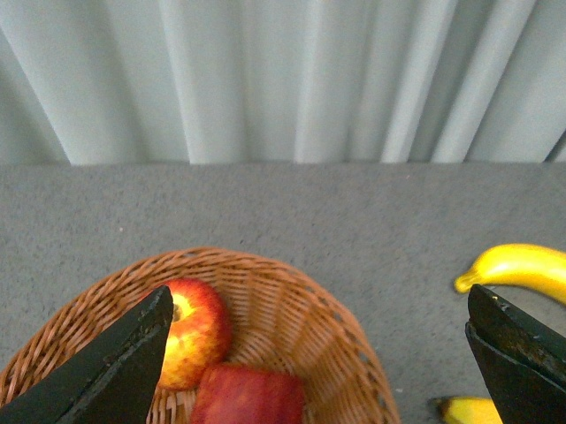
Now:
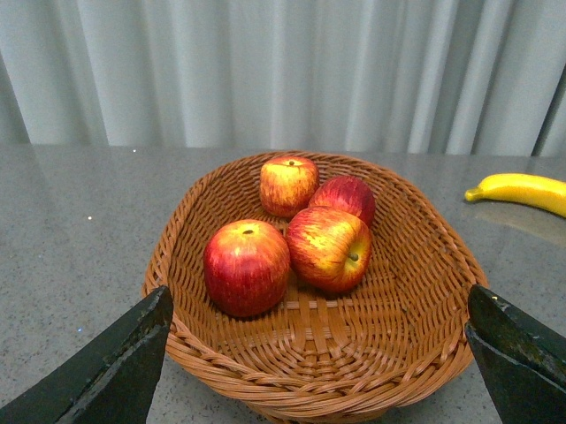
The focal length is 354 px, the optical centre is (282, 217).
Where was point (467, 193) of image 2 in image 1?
[459, 283]
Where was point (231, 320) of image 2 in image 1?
out of view
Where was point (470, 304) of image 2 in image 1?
on the gripper
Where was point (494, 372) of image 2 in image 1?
on the gripper
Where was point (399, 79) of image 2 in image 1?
[372, 63]
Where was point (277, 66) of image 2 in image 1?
[179, 55]
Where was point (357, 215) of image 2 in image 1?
out of view
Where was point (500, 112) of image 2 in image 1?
[513, 105]
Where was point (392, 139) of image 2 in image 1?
[361, 141]
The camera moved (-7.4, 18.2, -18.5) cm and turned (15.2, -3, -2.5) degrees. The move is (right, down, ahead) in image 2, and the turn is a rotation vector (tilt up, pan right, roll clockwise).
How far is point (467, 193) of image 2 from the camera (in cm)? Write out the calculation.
In image 1: (459, 283)
Lens distortion: small
With the camera's turn undone = (459, 283) rotated by (-15.2, 3, 2.5) degrees = (496, 401)
Shift in y = 401 − 193 = 208 px
Pixels from centre = 401 − 217 = 184 px
Depth = (focal length × move down − pixels from centre × move ahead) ÷ shift = (354 × 18.2 − 184 × (-18.5)) ÷ 208 = (6442.8 − (-3404)) ÷ 208 = 9846.8 ÷ 208 = 47.3 cm
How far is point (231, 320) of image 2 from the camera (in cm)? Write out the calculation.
In image 1: out of view, so can't triangulate
Estimated depth ≈ 27.1 cm
